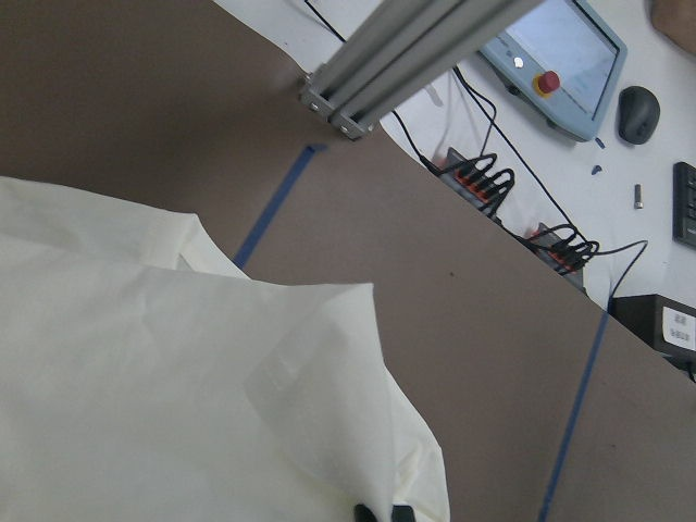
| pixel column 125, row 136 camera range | 37.2 centimeters |
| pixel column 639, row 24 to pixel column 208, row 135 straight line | 88.3 centimeters |
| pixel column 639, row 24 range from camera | 91.2 centimeters |
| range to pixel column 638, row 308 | 72.1 centimeters |
